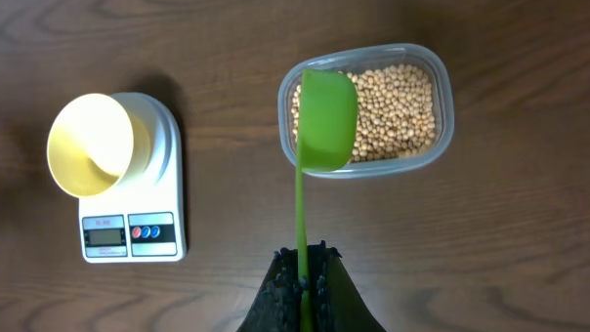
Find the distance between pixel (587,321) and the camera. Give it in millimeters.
298 millimeters

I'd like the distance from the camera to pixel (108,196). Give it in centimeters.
41.5 centimeters

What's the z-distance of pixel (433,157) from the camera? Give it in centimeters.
27.9 centimeters

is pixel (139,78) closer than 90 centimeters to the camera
Yes

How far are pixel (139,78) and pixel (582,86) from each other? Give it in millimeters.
533 millimeters

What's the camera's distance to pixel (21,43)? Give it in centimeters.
51.4 centimeters

